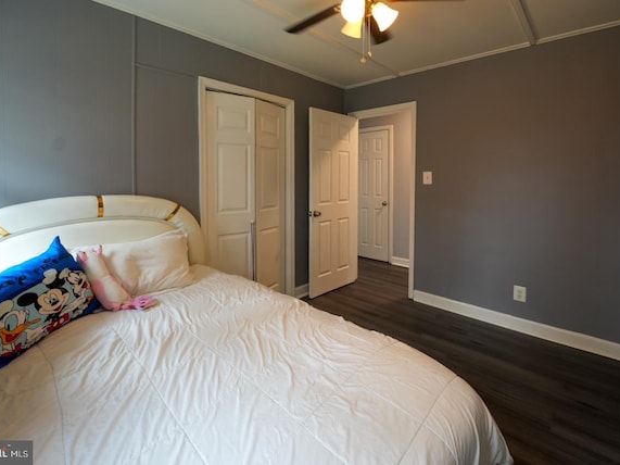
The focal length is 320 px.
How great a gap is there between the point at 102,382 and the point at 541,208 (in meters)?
3.20

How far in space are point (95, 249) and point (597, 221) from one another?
11.4ft

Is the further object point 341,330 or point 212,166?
point 212,166

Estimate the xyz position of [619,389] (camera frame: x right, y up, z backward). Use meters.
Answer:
(1.96, -1.00, -2.07)

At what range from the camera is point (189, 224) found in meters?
2.46

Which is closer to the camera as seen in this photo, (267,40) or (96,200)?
(96,200)

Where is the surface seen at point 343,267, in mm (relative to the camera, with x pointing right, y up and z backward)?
(413, -438, -3984)

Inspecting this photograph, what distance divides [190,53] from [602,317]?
12.5 ft

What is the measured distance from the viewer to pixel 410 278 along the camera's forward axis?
3609 millimetres

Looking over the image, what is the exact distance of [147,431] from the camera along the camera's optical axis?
2.78 feet

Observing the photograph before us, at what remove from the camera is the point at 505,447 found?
1169 millimetres

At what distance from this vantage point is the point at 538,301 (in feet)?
9.16

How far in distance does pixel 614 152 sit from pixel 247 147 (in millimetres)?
2882

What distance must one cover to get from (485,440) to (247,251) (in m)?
2.38

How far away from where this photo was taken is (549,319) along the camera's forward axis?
2.74 metres

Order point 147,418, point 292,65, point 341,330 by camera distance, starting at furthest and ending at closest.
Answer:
1. point 292,65
2. point 341,330
3. point 147,418

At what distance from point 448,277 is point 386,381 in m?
2.54

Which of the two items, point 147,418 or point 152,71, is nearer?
point 147,418

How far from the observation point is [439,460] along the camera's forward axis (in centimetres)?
83

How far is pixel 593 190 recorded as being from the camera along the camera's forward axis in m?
2.50

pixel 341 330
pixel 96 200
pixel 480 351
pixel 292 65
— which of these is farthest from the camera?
pixel 292 65

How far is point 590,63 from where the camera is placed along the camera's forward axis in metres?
2.46

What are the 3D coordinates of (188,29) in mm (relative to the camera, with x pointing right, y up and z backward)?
(-951, 1578, -2487)
